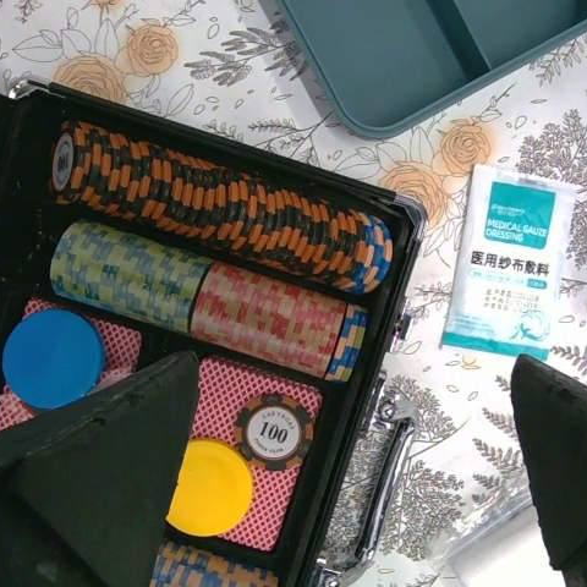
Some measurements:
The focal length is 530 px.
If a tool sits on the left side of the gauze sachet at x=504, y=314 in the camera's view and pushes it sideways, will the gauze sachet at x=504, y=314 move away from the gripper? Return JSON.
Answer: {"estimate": "yes"}
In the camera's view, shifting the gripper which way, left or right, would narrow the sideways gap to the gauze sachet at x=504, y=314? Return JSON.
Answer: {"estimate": "right"}
